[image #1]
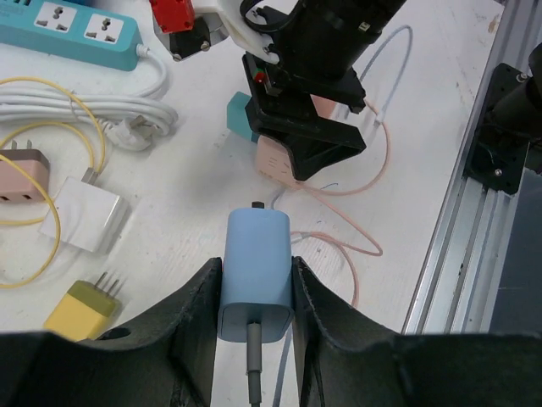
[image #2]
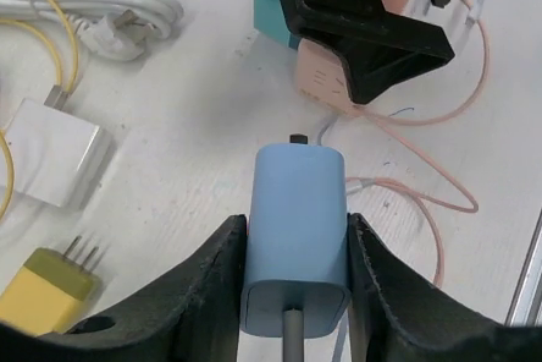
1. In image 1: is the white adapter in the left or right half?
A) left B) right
A)
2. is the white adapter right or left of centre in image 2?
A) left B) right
A)
